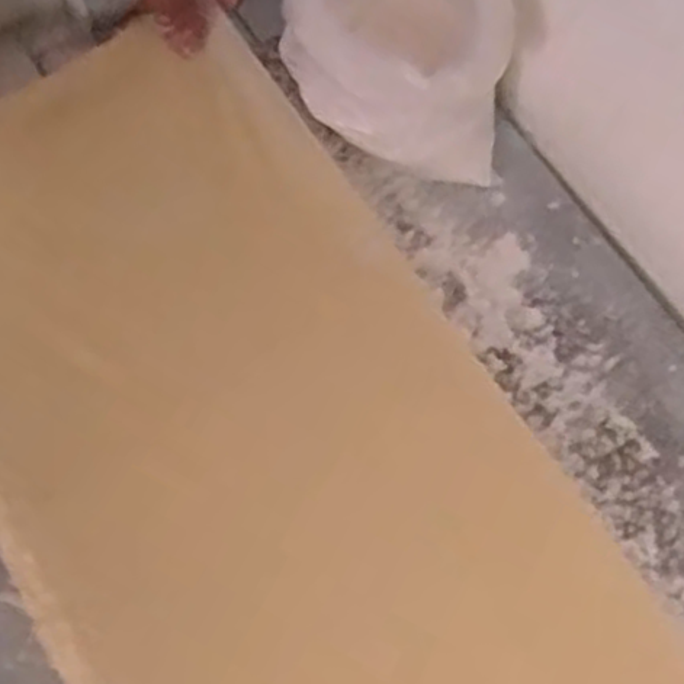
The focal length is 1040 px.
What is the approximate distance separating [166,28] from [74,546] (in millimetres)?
271

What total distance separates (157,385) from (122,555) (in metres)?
0.081

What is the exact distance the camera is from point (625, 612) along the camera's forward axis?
463 millimetres

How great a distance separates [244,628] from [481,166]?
0.886 feet

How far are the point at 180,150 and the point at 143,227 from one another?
48 millimetres

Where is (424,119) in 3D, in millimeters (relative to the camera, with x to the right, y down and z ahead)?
(42, -113, 521)

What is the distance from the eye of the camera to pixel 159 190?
543 millimetres

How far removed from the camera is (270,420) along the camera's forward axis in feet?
1.662

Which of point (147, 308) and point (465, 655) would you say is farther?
point (147, 308)

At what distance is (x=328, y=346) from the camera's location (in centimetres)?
52.0

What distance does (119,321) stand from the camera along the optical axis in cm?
52.0

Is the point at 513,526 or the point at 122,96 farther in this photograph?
the point at 122,96

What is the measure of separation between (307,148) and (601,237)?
0.547 ft

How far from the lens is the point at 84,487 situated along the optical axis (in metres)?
0.487

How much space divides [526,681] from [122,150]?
1.067 ft

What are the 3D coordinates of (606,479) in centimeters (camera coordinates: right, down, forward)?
(12.9, 6.7, 50.9)

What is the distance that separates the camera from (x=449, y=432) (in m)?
0.501

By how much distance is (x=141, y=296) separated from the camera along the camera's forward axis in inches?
20.70

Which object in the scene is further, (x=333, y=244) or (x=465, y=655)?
(x=333, y=244)

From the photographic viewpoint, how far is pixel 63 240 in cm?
52.8

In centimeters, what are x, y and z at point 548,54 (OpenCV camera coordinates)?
(10.5, -14.6, 51.5)
